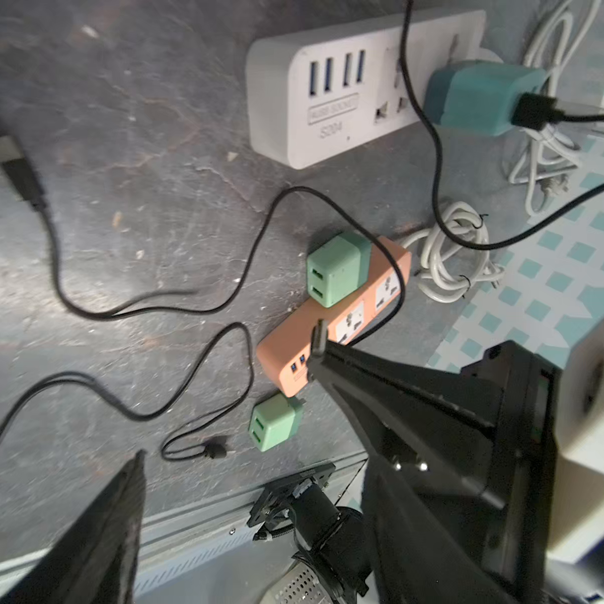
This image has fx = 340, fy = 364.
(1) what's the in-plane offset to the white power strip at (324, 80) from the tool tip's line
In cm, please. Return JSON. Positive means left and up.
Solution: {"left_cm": -3.2, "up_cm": 9.9}
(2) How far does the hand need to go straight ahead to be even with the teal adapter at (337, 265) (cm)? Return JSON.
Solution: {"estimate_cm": 16.8}
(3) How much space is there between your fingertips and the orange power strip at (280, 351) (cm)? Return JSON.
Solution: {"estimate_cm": 17.3}
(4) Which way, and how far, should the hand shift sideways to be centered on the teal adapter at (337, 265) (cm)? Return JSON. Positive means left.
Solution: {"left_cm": -6.2}
